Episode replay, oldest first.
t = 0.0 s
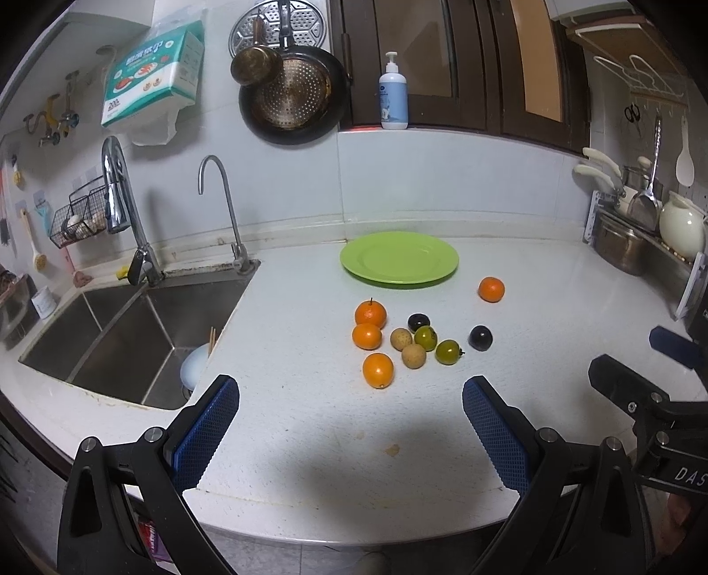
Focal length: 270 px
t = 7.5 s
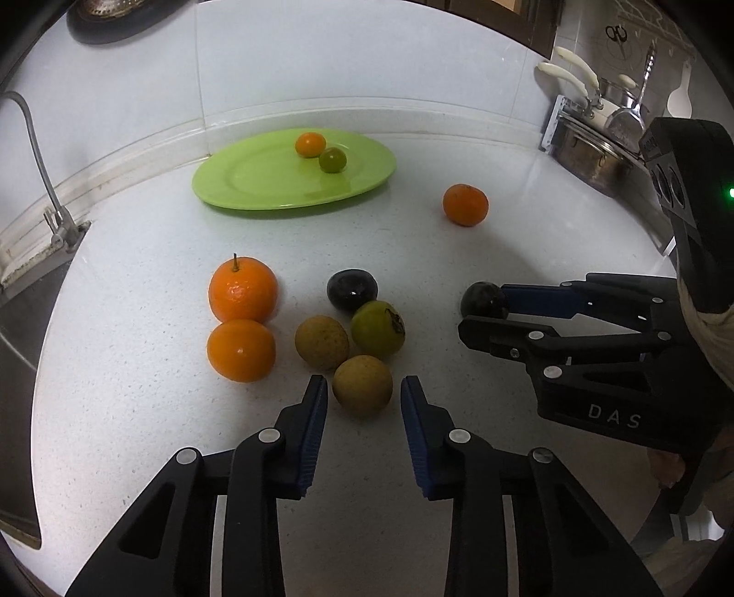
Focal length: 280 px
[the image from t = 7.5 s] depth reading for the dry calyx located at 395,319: 5 in
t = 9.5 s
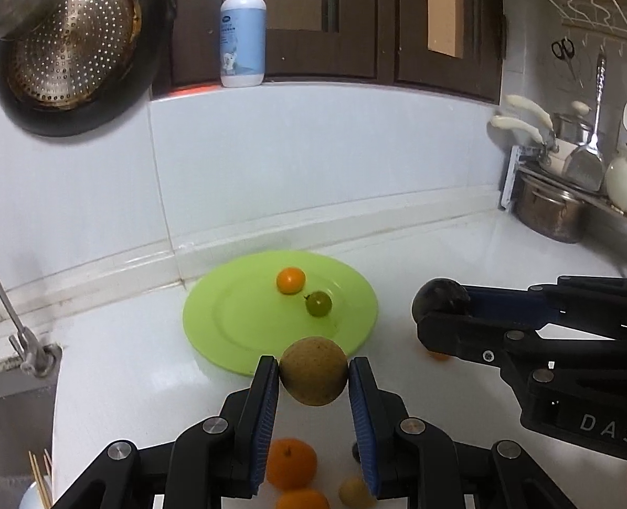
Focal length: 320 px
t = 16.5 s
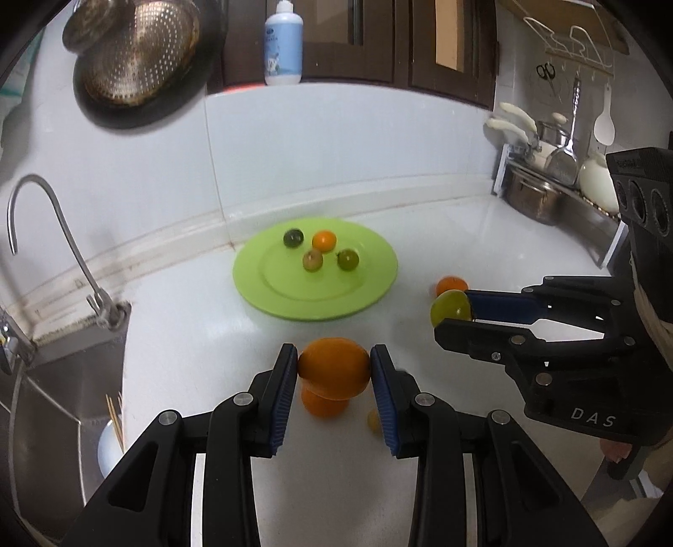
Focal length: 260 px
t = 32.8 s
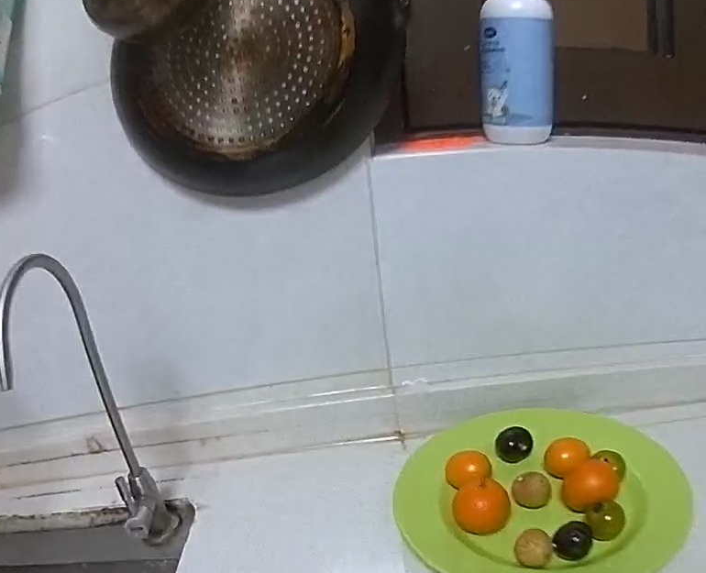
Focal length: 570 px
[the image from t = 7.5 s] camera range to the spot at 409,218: 9 in
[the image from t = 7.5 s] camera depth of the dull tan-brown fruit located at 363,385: 5 in
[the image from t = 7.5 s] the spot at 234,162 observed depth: 11 in
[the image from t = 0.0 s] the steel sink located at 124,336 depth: 18 in
